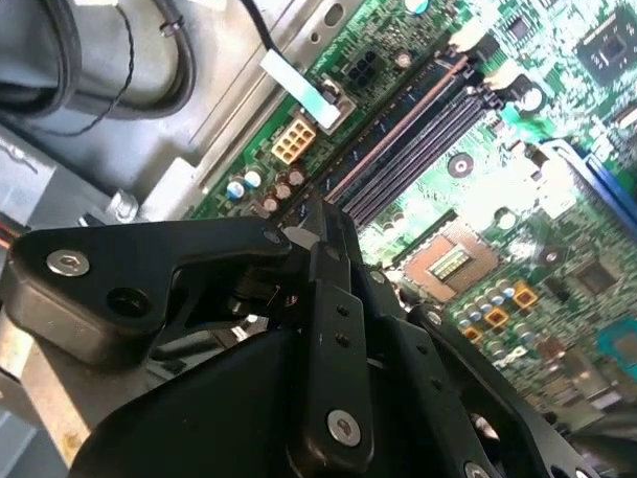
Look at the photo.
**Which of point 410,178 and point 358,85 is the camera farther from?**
point 410,178

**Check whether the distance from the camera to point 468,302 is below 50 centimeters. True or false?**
true

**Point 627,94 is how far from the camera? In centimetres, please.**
17.6 centimeters

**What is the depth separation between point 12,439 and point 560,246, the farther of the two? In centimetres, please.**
6.3 centimeters

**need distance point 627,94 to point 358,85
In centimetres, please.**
11.6 centimeters

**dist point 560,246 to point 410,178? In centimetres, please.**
9.2 centimeters

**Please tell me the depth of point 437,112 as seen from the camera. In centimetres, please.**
17.5 centimeters

